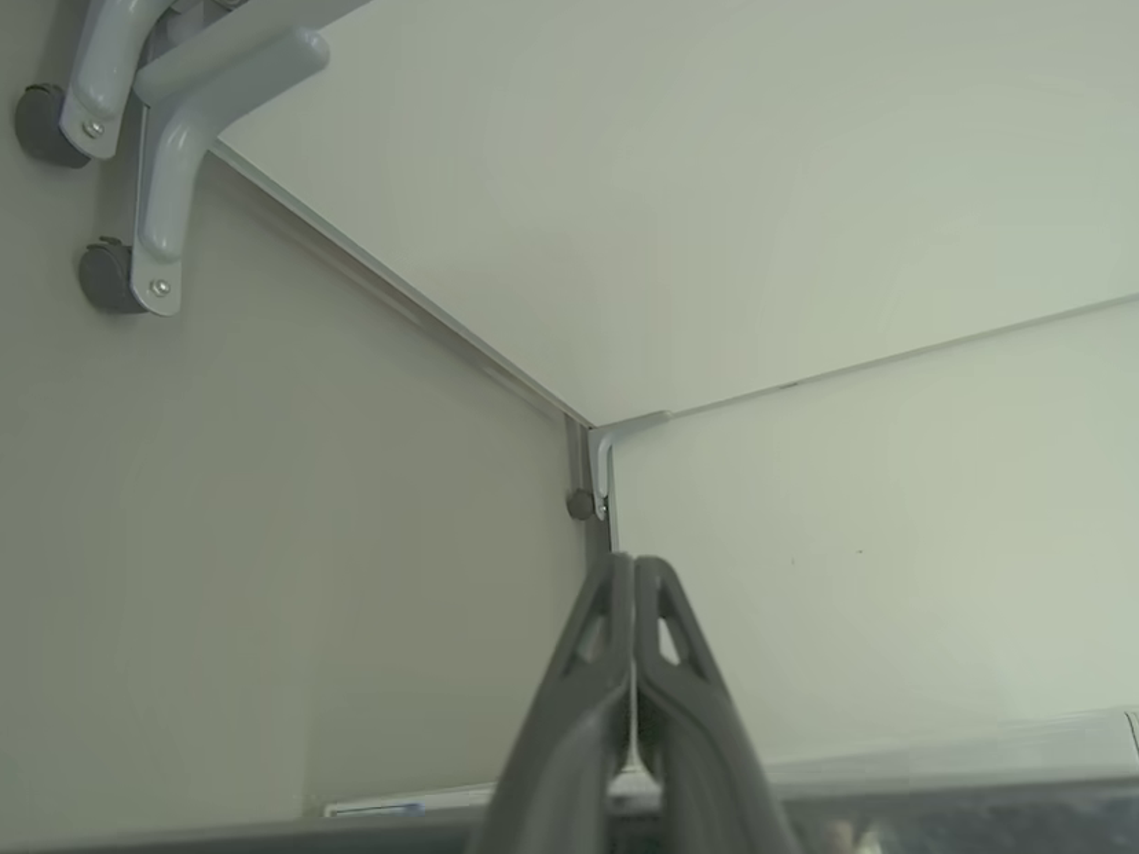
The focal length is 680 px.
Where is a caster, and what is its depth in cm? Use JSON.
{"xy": [43, 140], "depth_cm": 49.6}
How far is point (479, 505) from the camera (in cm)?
98.3
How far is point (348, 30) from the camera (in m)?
0.515
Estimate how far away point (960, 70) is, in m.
0.587
